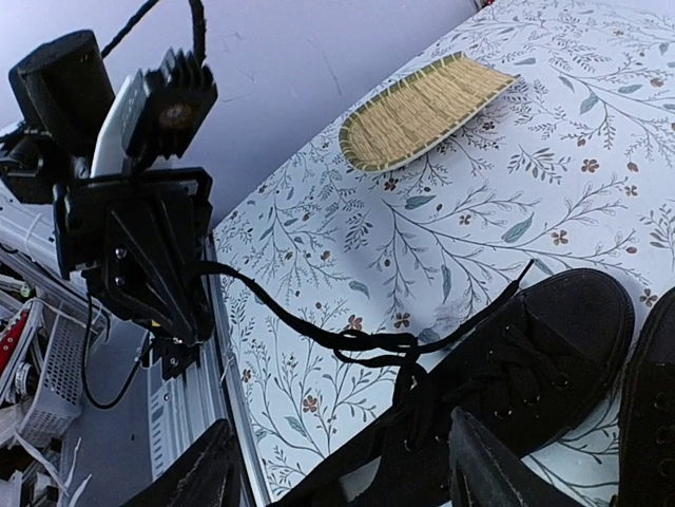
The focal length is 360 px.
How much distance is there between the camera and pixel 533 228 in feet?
0.836

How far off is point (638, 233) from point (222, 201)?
0.628 m

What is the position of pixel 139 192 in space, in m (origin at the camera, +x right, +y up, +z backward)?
(-0.107, 0.032, -0.171)

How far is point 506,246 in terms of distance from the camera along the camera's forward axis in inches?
10.27

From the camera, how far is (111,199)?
0.519ft

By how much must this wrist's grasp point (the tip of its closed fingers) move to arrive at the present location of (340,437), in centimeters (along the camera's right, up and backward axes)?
(0.0, -8.9, -15.5)

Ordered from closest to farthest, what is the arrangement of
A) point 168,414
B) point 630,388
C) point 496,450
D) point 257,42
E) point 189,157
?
point 496,450 < point 630,388 < point 168,414 < point 257,42 < point 189,157

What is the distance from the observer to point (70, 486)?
0.416m

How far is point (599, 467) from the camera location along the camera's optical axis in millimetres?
140

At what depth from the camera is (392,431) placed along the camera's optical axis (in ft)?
0.570

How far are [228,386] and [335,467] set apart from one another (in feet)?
0.661

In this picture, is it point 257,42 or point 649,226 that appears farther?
point 257,42

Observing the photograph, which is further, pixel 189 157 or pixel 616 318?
pixel 189 157

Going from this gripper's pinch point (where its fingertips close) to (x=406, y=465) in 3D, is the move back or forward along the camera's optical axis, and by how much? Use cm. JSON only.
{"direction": "forward", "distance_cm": 6.6}

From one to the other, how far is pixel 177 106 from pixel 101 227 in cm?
7.9

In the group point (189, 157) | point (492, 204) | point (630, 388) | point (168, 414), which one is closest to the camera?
point (630, 388)

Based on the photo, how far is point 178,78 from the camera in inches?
4.95

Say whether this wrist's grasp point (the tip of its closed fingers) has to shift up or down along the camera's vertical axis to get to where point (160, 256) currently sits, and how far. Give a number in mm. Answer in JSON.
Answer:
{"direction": "up", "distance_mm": 50}

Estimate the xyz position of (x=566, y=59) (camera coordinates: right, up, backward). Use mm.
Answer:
(276, 232, -332)

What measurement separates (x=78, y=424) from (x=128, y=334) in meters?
0.224

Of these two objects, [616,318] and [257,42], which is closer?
[616,318]

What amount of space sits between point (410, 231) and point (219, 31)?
17.57 inches

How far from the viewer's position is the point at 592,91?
286mm

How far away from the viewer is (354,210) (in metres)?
0.393

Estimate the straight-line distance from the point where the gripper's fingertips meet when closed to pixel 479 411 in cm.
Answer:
9.9

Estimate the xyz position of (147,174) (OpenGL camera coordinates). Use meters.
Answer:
(-0.110, 0.044, -0.182)

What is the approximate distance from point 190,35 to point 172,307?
1.644 feet
